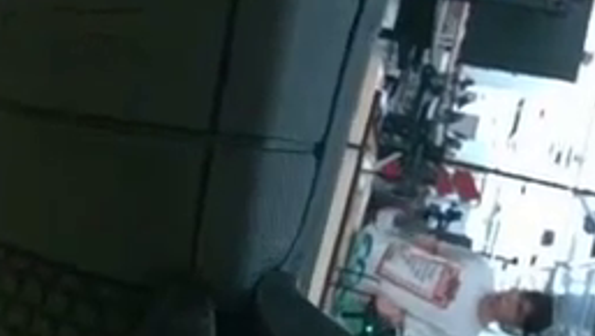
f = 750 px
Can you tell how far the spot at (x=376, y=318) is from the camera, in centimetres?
Around 344.6 cm.
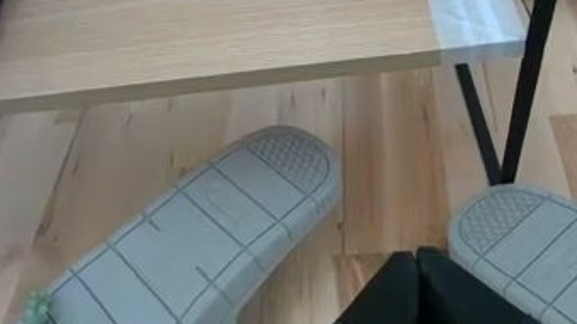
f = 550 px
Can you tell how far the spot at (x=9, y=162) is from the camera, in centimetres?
Around 48.3 cm.
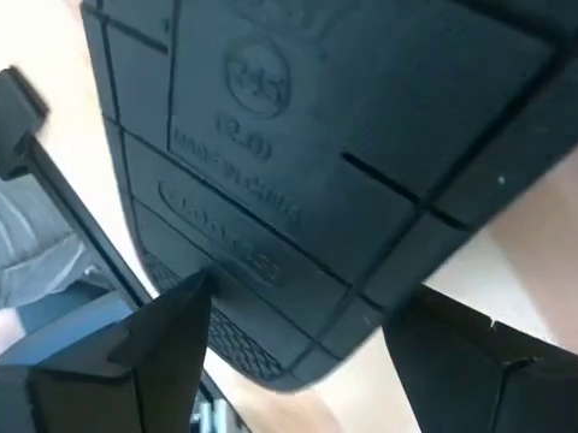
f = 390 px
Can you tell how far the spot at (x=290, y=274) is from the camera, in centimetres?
Around 8.5 cm.
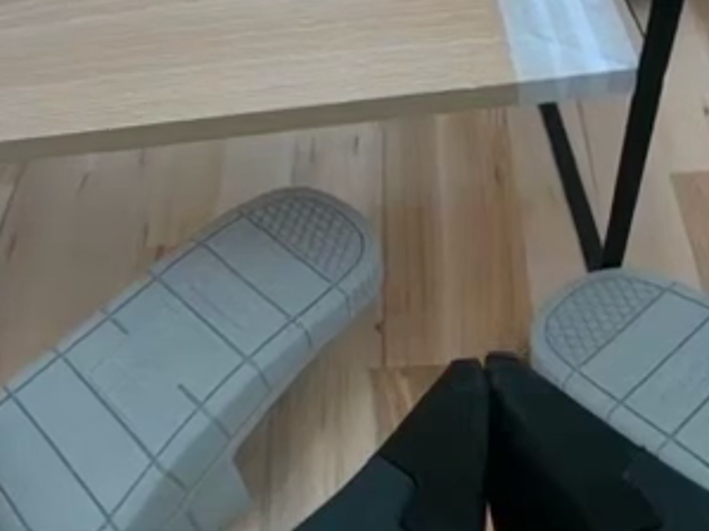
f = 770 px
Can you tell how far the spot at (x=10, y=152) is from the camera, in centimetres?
Around 28.9 cm.
